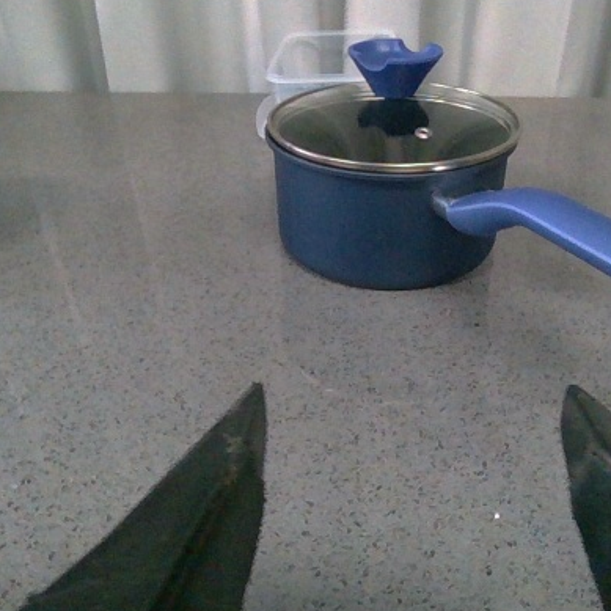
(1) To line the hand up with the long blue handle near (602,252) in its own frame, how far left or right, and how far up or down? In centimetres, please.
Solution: right 9.9 / down 6.0
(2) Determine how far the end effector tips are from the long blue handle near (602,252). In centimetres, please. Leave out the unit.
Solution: 19.5
